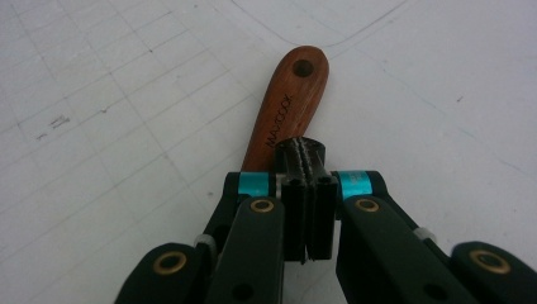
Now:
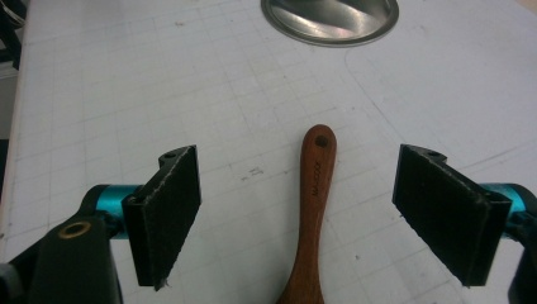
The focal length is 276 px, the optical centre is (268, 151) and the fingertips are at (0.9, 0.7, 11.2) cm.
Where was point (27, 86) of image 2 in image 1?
out of view
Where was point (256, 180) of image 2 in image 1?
[59, 133]
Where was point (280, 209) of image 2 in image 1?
[95, 163]
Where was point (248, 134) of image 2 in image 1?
[48, 76]
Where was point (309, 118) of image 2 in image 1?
[136, 33]
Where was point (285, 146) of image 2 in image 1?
[102, 77]
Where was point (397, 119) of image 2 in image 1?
[255, 5]
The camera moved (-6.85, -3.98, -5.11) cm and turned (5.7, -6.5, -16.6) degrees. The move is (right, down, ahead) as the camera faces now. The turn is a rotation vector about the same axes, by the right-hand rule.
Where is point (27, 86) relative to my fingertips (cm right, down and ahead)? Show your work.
Same point in image 1: out of view, so can't triangulate
Depth ≈ 23.4 cm
Right of the camera ≈ -20.7 cm
Down from the camera ≈ -5.5 cm
From the fingertips = (right, down, depth) - fingertips = (-20.7, -5.5, 23.4) - (0.9, 0.7, 11.2) = (-21.6, -6.2, 12.2) cm
Between the fingers? no
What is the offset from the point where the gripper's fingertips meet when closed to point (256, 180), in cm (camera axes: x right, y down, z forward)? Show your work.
Same point in image 1: (59, 133)
Lens distortion: small
Corrected for the turn = (59, 133) rotated by (-5.7, 6.5, 16.6) degrees = (115, 111)
Parallax in x = 115 - 256 = -141 px
Pixels from centre = 115 - 268 = -153 px
Depth = (focal length · move right - pixels from centre · move ahead) / parallax = (276 · (-6.85) - (-153) · (-5.11)) / (-141) = (-1890.6 - 781.83) / (-141) = -2672.43 / (-141) = 19.0 cm
Right of the camera = (x - centre x) · depth / focal length = (256 - 268) · 19.0 / 276 = -0.8 cm
Down from the camera = (y - centre y) · depth / focal length = (180 - 151) · 19.0 / 276 = 2.0 cm
From the fingertips = (right, down, depth) - fingertips = (-0.8, 2.0, 19.0) - (0.9, 0.7, 11.2) = (-1.7, 1.3, 7.8) cm
Between the fingers? no
